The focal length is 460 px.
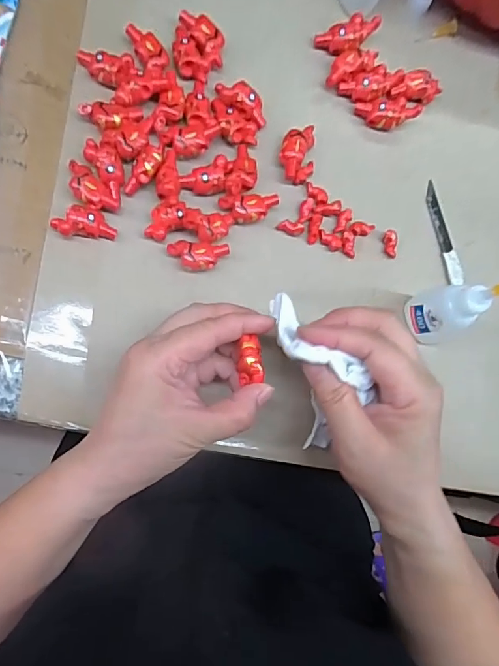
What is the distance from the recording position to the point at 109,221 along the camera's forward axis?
30.5 cm

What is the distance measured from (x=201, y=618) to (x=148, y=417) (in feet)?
0.348

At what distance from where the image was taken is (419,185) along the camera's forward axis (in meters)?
0.363

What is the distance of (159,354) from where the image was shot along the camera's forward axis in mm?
234

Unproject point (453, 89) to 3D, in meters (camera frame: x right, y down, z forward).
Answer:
(0.143, -0.166, 0.383)

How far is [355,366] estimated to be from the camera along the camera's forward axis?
0.251 meters

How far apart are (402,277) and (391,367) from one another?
0.125m

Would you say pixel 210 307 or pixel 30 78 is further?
pixel 30 78

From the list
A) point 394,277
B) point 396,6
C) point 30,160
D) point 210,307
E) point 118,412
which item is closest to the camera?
point 118,412

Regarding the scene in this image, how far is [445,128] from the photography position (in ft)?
1.243

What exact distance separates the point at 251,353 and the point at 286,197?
13.0cm

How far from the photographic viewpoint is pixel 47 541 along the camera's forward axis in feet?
0.760

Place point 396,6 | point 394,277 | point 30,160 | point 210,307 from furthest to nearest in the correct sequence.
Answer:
point 396,6 > point 394,277 > point 30,160 > point 210,307

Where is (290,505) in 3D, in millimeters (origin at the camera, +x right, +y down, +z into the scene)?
(32, 141, 349)

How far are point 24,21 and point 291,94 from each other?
0.178m

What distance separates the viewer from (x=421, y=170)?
36.6 cm

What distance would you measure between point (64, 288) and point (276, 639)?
23.9 centimetres

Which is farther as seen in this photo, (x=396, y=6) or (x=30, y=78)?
(x=396, y=6)

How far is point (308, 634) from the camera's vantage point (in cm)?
21.8

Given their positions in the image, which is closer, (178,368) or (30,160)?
(178,368)

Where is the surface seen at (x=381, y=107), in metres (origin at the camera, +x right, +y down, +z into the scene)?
(0.087, -0.145, 0.355)

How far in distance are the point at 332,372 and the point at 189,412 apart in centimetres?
7.9

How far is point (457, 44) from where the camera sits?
0.395 meters
